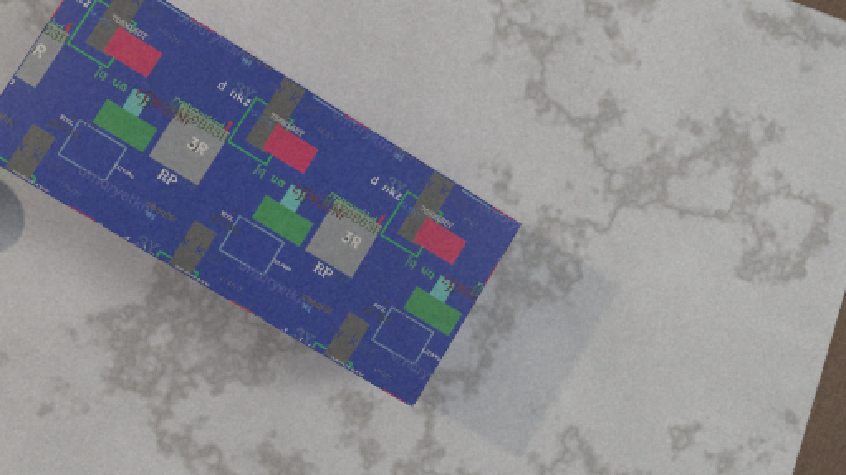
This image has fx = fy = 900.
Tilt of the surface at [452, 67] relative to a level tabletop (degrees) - 0 degrees
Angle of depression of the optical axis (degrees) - 81 degrees
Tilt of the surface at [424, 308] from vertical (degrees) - 90 degrees
